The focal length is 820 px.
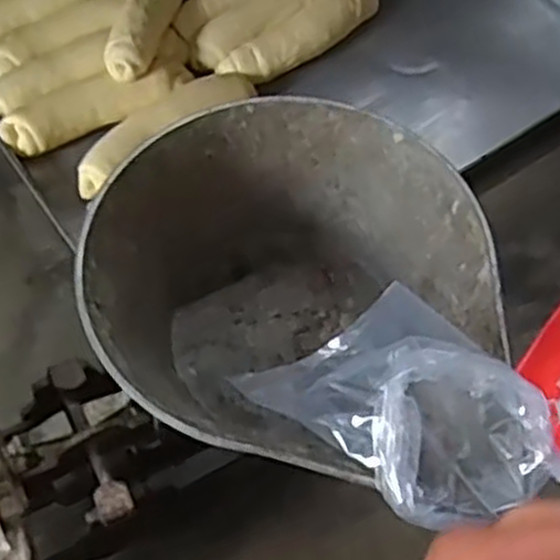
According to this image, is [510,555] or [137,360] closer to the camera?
[510,555]

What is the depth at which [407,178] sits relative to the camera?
557mm

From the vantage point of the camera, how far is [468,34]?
0.985 m

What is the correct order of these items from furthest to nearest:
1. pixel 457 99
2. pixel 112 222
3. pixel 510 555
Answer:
pixel 457 99, pixel 112 222, pixel 510 555

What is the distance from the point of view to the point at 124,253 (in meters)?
0.540

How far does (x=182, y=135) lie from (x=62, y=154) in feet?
1.260

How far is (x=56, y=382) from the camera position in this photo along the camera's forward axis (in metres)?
0.600

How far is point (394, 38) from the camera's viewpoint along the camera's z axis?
984 mm

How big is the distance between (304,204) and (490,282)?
17.1 cm

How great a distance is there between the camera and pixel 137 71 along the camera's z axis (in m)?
0.868

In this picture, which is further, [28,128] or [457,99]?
[457,99]

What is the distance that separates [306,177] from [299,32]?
1.274 feet

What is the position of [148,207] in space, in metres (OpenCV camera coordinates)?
(-0.089, -0.049, 0.559)

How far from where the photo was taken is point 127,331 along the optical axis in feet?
1.676

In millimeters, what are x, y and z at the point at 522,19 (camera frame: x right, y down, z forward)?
(295, -317, 994)

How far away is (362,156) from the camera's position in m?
0.572

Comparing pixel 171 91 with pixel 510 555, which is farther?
pixel 171 91

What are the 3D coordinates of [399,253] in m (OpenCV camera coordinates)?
(0.086, -0.019, 0.589)

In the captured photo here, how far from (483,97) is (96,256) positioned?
594mm

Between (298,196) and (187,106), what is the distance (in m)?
0.308

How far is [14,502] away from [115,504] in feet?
0.213

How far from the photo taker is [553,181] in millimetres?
865

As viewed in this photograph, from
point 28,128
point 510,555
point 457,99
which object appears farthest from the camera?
point 457,99
